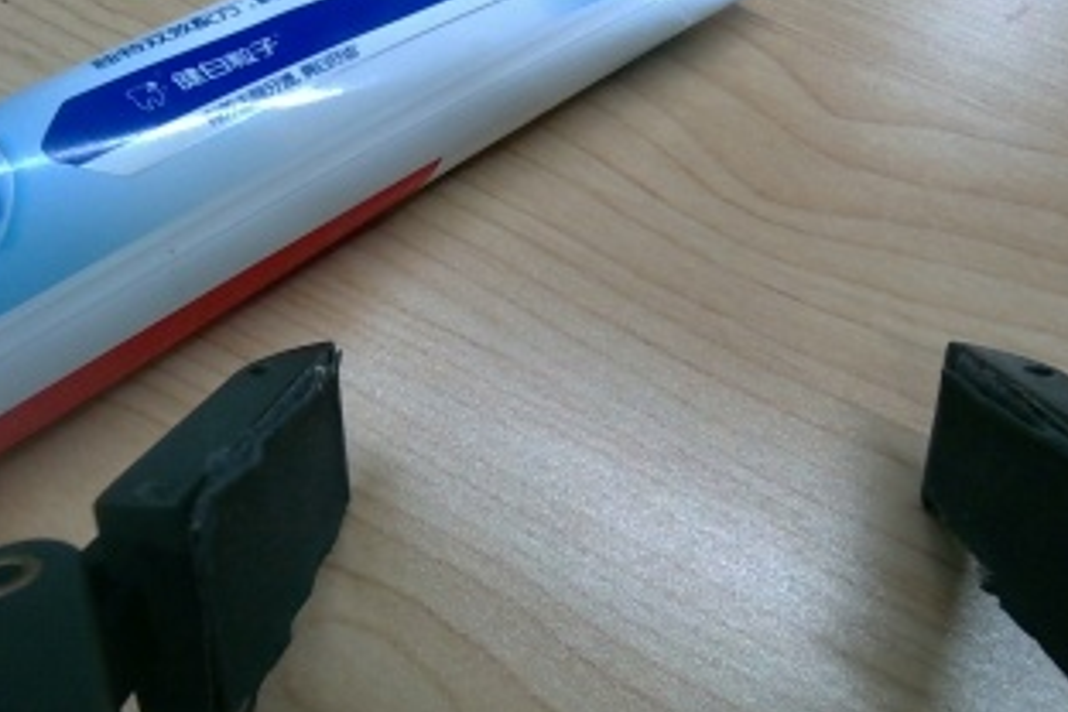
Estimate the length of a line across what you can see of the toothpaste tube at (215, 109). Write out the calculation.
Real size ~ 3.7 cm
Opposite edges: (166, 27), (306, 258)
Size in the image = sqrt((306 - 166)**2 + (258 - 27)**2) = 270 px
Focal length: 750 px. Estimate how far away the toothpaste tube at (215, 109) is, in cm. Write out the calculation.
Distance from the camera = focal length * real size / size in the image = 750 * 3.7 / 270 = 10.3 cm
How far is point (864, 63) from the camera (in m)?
0.144
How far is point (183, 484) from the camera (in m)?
0.061
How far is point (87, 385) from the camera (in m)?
0.102
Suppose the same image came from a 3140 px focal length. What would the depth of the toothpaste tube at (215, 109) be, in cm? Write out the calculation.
Distance from the camera = focal length * real size / size in the image = 3140 * 3.7 / 270 = 43.0 cm
